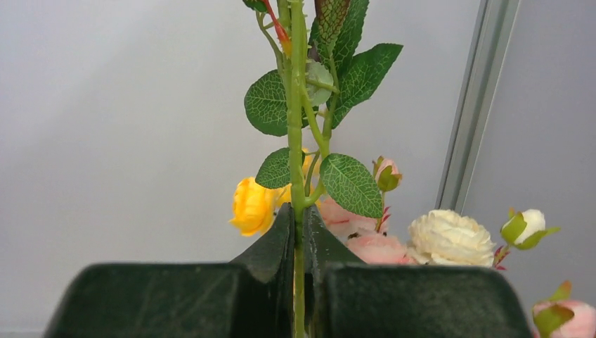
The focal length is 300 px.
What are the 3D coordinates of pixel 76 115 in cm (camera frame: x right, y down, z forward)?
(-33.5, -8.6, 44.9)

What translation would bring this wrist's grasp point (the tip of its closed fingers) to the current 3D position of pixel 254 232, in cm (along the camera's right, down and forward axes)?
(-4.0, 3.5, 12.2)

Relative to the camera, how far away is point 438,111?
0.428 meters

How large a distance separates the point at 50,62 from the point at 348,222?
1.512 feet

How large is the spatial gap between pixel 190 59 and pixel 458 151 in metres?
0.400

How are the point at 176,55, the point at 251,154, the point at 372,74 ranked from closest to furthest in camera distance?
the point at 372,74, the point at 176,55, the point at 251,154

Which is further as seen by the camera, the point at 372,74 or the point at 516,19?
the point at 516,19

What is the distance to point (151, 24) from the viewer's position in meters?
0.400

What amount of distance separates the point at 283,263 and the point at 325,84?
7.2 cm

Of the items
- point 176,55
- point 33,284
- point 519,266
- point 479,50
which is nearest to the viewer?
point 519,266

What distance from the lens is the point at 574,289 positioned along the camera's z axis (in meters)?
0.274

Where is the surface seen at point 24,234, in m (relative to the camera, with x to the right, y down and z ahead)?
(-0.499, 0.112, 0.542)

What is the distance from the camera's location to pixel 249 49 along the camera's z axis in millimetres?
414

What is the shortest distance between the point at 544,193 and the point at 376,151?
20.9 centimetres

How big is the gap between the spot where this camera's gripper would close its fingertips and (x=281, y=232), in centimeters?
4.6

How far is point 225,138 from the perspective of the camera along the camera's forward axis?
0.462m

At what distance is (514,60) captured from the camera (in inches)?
14.04

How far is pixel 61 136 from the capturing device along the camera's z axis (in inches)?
18.21

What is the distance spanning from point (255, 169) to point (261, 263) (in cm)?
41.0

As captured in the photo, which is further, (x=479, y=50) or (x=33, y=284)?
(x=33, y=284)

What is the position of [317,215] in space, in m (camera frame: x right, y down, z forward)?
(0.007, 0.018, 0.124)

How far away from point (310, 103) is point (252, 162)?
36.7cm

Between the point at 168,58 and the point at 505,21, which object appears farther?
the point at 168,58

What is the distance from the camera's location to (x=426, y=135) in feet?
1.457

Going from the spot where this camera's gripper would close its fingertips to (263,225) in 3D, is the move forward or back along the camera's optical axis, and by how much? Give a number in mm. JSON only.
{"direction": "forward", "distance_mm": 121}

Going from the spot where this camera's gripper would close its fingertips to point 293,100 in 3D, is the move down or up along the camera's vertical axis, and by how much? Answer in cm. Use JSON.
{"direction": "up", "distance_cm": 4.6}

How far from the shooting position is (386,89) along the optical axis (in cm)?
42.1
